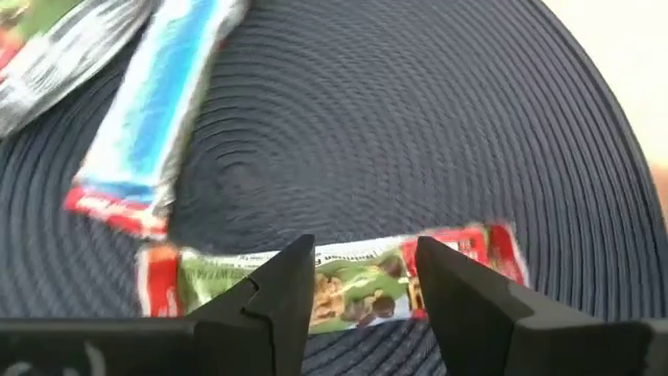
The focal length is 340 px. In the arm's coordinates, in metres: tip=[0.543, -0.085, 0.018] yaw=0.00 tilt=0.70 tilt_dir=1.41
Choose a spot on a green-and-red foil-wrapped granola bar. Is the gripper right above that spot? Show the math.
Green-and-red foil-wrapped granola bar: at (344, 284)
Going straight down, the gripper lands at: (356, 257)
Offset right in the image: about -0.006 m
Offset up in the image: about -0.011 m
Image right, in the arm's axes = (cos(yaw), sin(yaw)) = (cos(0.00), sin(0.00)) = (1.000, 0.000)
Image up, in the arm's axes = (-sin(yaw), cos(yaw)) = (0.000, 1.000)
Move = offset right * image right + offset up * image up = -0.006 * (1.000, 0.000) + (-0.011) * (0.000, 1.000) = (-0.006, -0.011) m
Goal = tip + move = (0.543, -0.085) + (-0.006, -0.011) = (0.537, -0.096) m
Length of the move = sqrt((-0.006)^2 + (-0.011)^2) = 0.013 m
Lined up (within 0.02 m)? 0.013 < 0.02, so yes
